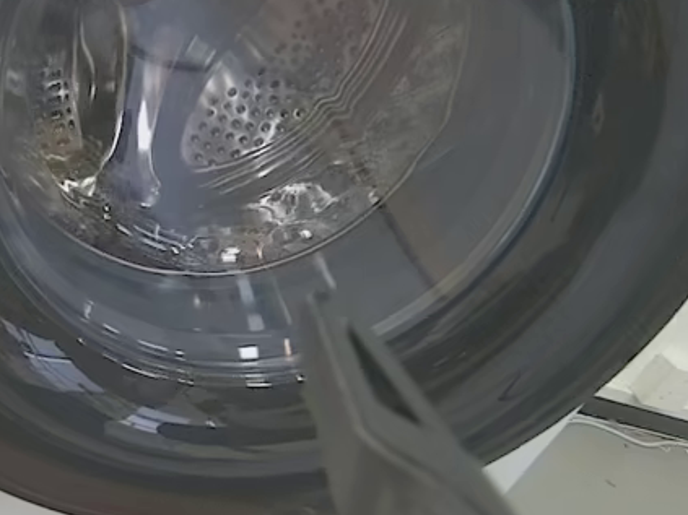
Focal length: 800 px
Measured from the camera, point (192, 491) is 465 mm away.
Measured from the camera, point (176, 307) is 451 mm away.
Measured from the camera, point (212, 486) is 468 mm away.
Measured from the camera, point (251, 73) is 405 mm away.
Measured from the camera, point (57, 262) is 405 mm away.
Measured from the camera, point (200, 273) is 454 mm away.
